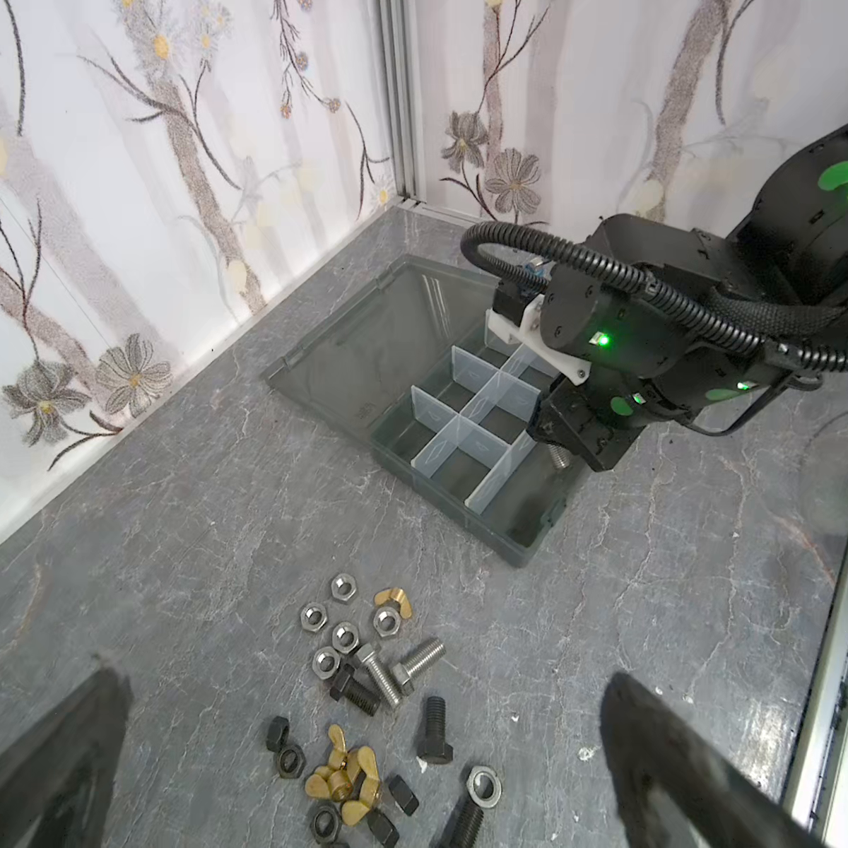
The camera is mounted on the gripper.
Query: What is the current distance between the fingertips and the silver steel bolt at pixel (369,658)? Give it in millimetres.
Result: 331 mm.
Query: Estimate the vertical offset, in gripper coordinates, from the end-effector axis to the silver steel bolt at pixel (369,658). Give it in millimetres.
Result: 259 mm down.
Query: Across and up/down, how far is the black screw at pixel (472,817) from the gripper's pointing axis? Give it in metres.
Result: 0.079 m to the right, 0.297 m down.
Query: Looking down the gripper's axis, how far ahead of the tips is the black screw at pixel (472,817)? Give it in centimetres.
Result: 11.6 cm.
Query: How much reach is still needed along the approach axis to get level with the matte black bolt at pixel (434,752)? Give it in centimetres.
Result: 14.9 cm.
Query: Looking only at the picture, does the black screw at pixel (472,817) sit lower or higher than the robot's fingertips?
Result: Lower.
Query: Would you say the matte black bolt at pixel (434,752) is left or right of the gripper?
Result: Right.
